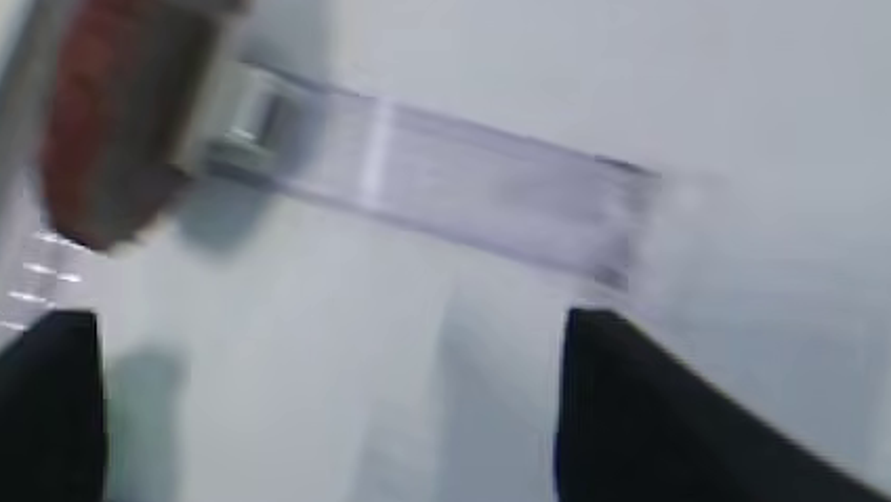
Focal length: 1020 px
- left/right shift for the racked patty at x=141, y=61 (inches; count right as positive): -1.5
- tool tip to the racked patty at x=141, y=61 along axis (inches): 3.9
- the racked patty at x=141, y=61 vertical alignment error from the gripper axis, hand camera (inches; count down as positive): -0.4
